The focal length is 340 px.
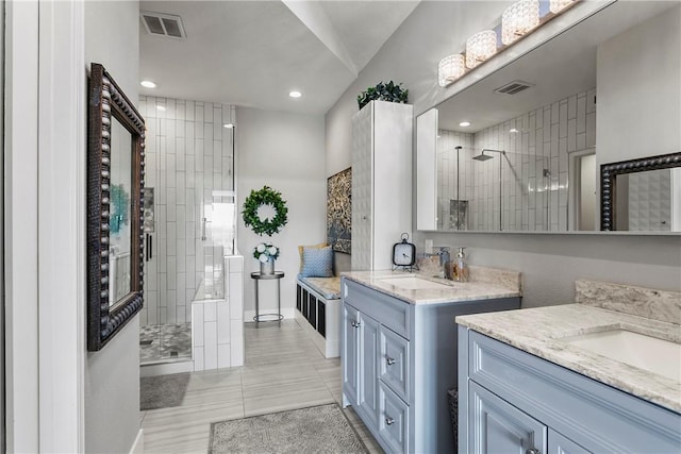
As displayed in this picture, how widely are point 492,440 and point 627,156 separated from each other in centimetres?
107

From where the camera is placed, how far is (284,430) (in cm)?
205

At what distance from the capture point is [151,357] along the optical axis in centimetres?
294

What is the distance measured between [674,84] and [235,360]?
3.24 m

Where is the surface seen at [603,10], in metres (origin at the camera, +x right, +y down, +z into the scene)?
(0.98, -0.81, 1.28)

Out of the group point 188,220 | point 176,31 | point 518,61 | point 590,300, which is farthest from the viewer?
point 188,220

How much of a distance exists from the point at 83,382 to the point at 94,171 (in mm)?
655

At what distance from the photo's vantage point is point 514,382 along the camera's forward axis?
977mm

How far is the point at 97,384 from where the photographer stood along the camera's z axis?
48.7 inches

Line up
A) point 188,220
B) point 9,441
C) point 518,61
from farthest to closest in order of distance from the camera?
point 188,220
point 518,61
point 9,441

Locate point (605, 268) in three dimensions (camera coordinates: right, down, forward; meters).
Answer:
(1.01, 0.16, 1.31)

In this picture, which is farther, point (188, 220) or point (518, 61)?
point (188, 220)

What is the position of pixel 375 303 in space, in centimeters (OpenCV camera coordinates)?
(18, 41, 183)

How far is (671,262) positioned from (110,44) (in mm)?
2179

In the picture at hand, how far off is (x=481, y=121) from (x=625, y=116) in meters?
0.74

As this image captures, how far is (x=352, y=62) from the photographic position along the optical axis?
3.39 meters

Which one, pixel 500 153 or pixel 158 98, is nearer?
pixel 500 153

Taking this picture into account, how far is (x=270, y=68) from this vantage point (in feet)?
11.0

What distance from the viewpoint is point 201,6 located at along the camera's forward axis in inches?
94.5

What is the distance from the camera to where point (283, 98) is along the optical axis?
4168 mm

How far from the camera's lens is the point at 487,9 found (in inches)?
72.3

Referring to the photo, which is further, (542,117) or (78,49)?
(542,117)

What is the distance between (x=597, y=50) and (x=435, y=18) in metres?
1.26
